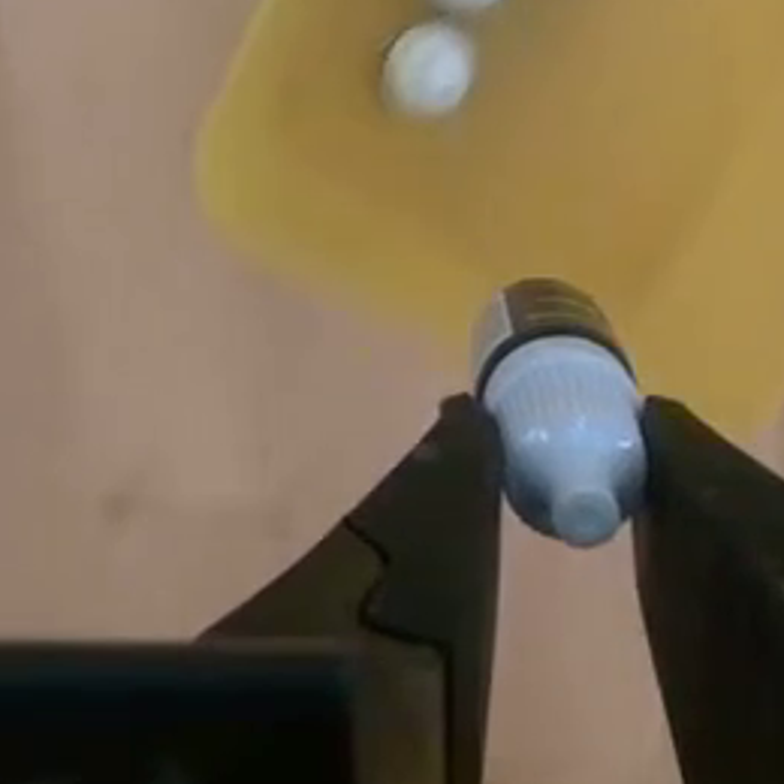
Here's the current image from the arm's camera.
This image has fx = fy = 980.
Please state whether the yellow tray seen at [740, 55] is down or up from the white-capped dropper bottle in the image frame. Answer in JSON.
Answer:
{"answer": "up"}
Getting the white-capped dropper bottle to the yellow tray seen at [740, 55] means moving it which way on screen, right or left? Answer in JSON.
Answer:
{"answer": "right"}
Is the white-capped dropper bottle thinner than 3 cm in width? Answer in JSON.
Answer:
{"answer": true}
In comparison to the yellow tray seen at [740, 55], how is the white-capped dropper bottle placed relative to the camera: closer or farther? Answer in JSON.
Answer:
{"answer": "closer"}
